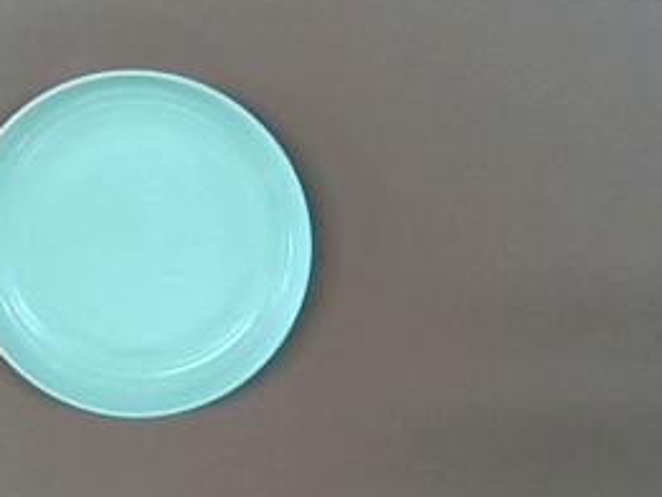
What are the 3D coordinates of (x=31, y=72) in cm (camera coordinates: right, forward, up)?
(-17.0, 54.2, 10.1)

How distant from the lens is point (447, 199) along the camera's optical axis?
0.58m

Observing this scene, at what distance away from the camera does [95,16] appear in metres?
0.54

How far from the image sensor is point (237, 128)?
54.0cm

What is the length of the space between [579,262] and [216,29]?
0.25 meters

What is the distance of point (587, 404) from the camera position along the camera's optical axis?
61.0 centimetres

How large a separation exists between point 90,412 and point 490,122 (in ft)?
0.95

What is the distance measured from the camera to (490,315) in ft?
1.95

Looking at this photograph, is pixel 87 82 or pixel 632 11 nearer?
pixel 87 82

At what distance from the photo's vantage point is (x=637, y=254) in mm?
596

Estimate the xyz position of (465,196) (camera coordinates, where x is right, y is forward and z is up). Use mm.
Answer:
(75, 580, 30)

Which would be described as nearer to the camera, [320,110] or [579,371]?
[320,110]

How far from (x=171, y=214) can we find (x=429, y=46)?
6.80 inches

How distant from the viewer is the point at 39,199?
55.0cm

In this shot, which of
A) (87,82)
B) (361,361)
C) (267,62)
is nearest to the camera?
(87,82)

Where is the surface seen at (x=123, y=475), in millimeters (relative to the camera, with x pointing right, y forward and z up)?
(-128, 592, -140)

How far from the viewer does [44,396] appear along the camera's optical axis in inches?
22.75

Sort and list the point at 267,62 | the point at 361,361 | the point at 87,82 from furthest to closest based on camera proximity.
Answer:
the point at 361,361 → the point at 267,62 → the point at 87,82

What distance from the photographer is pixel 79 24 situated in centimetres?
54.0

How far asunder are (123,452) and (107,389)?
47mm

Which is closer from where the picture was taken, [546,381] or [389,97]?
[389,97]

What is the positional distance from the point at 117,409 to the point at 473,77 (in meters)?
0.28

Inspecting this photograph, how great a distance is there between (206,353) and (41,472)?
13.0 cm
